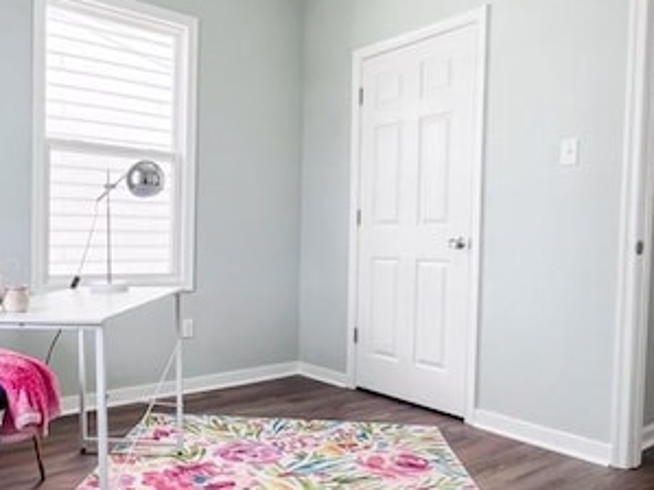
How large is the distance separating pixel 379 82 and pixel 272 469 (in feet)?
7.82

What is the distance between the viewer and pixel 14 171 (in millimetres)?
2845

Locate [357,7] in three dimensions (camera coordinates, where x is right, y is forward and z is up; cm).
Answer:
(16, 392, 147)

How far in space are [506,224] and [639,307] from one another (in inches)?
27.3

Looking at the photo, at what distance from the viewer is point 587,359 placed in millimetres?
2891

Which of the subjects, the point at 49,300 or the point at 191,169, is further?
the point at 191,169

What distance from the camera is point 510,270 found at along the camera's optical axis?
10.4 feet

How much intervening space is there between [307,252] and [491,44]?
68.6 inches

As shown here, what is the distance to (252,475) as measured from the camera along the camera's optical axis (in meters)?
2.39

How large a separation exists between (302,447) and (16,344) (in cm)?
151

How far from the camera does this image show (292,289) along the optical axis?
4240mm

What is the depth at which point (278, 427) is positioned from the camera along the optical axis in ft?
9.97

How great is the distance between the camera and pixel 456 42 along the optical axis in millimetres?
3405

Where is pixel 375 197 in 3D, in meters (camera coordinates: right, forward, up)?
(0.27, 3.83, 0.28)

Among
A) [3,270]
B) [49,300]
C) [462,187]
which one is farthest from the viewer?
[462,187]

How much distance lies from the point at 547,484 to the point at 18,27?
10.3ft

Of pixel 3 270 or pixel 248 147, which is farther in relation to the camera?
pixel 248 147

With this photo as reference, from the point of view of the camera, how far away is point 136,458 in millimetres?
2493

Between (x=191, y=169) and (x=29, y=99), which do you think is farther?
(x=191, y=169)

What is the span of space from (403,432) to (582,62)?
1890 mm

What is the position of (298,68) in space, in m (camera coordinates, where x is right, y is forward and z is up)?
(-0.22, 4.25, 1.21)

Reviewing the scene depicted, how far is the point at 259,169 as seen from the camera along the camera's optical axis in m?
4.00

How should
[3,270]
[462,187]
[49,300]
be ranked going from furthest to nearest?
[462,187], [3,270], [49,300]
